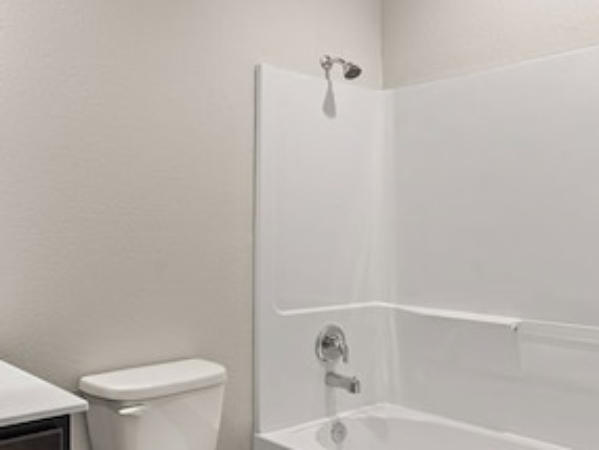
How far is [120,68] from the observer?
2.05m

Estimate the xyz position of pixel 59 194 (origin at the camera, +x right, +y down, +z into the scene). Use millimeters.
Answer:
(-741, -95, 1874)

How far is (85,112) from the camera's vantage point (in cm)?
194

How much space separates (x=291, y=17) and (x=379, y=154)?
29.2 inches

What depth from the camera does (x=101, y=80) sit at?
199 centimetres

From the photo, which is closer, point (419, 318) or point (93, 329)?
point (93, 329)

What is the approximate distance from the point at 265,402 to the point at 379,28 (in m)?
1.79

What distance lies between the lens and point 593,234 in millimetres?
2434

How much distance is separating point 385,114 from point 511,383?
4.08ft

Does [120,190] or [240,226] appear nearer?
[120,190]

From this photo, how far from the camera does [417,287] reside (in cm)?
289

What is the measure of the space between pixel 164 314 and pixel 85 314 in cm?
32

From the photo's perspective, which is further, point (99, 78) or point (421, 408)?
point (421, 408)

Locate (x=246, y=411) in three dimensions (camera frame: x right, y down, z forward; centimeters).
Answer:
(-21, 72, 248)

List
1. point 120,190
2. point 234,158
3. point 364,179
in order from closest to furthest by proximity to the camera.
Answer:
point 120,190, point 234,158, point 364,179

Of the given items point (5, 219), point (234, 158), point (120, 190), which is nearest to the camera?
point (5, 219)

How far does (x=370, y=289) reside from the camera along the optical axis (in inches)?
115

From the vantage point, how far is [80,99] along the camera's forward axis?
1931mm

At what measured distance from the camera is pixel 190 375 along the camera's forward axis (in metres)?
2.04

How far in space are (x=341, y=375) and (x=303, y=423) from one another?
0.26 meters

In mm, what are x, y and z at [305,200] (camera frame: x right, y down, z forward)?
(12, -99, 2666)

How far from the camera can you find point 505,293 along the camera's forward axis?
264 cm

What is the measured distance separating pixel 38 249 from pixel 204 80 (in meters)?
0.90
